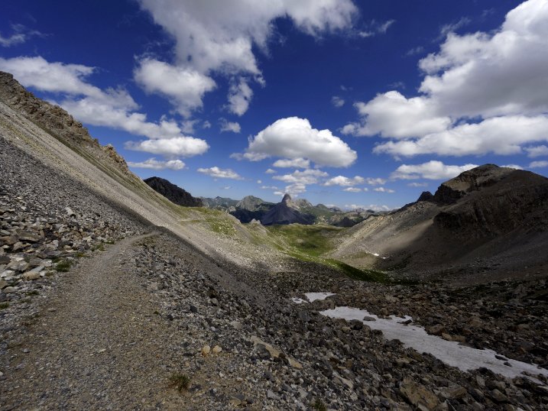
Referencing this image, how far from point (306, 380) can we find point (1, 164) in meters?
33.7

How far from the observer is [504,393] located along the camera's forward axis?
14049 millimetres

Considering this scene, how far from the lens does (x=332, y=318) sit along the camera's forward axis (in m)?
25.7

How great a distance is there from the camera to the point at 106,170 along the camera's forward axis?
81113 mm

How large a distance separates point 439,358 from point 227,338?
1457cm

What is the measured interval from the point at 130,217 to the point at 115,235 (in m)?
12.6

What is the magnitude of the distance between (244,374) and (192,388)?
2008 mm

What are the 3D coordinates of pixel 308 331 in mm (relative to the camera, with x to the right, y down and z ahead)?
(2325, 8298, 19099)

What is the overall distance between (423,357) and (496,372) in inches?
153

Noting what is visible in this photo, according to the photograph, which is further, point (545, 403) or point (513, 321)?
point (513, 321)

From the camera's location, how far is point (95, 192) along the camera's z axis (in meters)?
42.8

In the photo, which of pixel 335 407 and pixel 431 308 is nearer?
pixel 335 407

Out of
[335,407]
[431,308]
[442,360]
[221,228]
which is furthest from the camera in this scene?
[221,228]

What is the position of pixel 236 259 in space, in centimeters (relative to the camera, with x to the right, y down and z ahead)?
(-608, 903, 4952)

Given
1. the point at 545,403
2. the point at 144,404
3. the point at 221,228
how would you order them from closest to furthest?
the point at 144,404 < the point at 545,403 < the point at 221,228

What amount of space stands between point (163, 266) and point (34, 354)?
37.1ft

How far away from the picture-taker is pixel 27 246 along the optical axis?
18622 millimetres

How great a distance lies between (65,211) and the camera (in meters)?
26.5

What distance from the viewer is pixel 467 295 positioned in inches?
1525

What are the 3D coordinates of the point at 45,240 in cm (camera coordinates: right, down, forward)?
(-1502, 230, 2029)

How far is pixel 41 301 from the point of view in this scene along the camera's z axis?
13.6 meters

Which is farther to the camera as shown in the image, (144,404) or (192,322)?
(192,322)

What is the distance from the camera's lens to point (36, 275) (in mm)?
15810
